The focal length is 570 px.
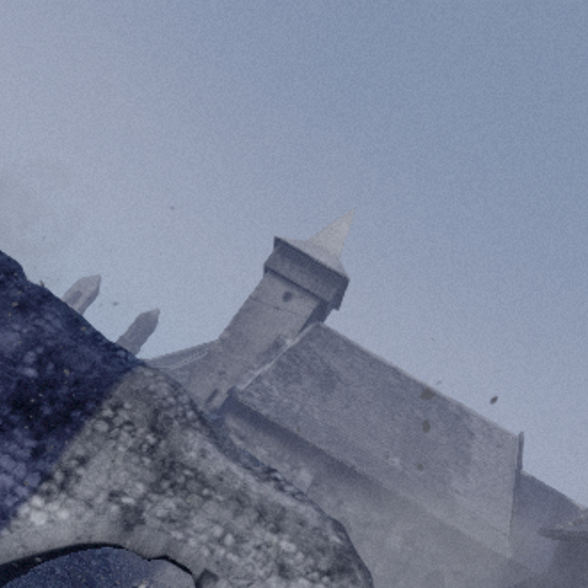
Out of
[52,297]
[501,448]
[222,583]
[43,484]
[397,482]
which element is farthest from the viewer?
[501,448]

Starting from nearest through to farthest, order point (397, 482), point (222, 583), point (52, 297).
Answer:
1. point (222, 583)
2. point (52, 297)
3. point (397, 482)

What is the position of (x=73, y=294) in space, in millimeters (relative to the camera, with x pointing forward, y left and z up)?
(50152, 17234, -1)

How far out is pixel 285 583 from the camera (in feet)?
17.3

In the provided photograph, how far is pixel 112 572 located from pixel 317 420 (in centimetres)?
959

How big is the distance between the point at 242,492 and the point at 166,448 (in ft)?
2.89

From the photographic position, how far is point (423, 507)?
73.9 feet

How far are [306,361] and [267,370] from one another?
2255mm

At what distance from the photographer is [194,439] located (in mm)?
5947

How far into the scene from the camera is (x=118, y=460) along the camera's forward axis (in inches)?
230

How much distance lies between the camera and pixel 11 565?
18.8 feet

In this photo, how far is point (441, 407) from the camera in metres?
28.1

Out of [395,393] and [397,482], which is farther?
[395,393]

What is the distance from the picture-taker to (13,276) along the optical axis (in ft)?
22.2

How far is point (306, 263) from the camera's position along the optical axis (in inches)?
1167

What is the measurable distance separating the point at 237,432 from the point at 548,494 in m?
15.6

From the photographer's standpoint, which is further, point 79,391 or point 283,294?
point 283,294

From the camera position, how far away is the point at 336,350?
29.0 m

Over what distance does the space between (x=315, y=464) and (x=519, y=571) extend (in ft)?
31.6

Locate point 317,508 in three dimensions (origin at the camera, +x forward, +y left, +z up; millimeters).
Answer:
(5774, -282, -2170)

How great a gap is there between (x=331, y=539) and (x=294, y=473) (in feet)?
61.3

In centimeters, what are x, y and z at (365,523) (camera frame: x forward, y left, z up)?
(2273, -303, -925)
